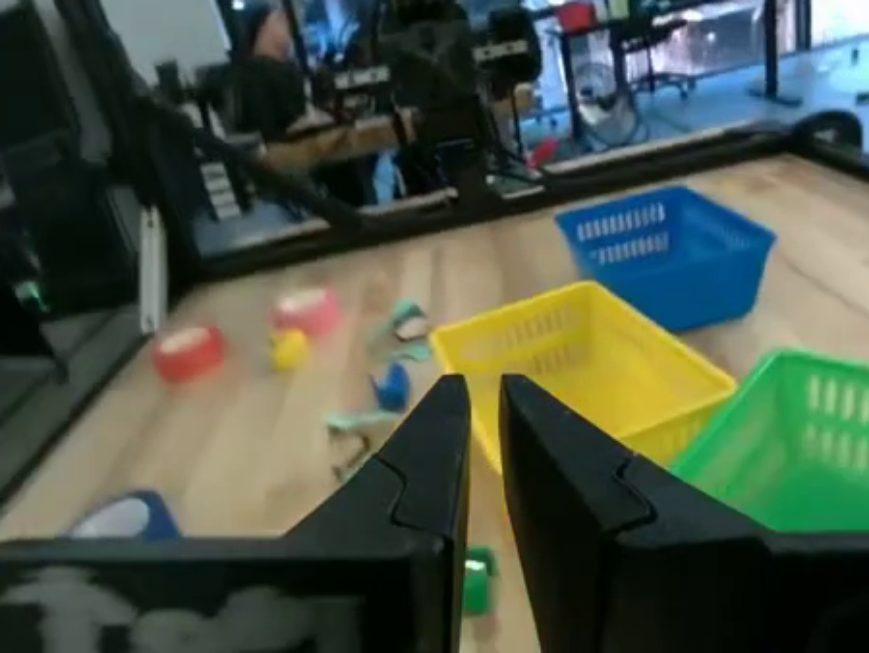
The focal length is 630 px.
To bring the tool in line with the yellow basket located at column 570, row 337, nudge it right.
Right now, the green basket located at column 850, row 447 is 247 mm from the gripper tips.
The gripper is lined up with the blue roll located at column 134, row 516 once it moves 186 mm left and 187 mm down.
For the fingertips to be even with the yellow basket located at column 570, row 337, the arm must advance 290 mm.
